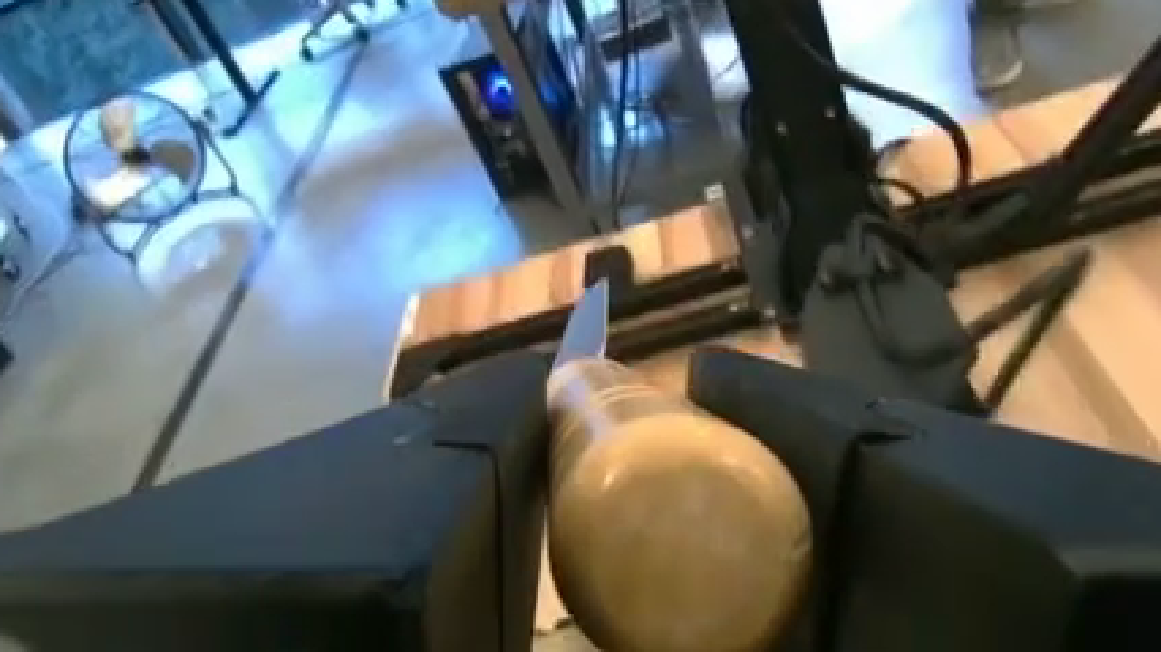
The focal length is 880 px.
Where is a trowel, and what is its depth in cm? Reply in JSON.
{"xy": [662, 520], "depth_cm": 6.2}
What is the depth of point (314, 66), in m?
4.765
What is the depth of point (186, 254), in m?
3.503
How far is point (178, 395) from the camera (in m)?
2.665
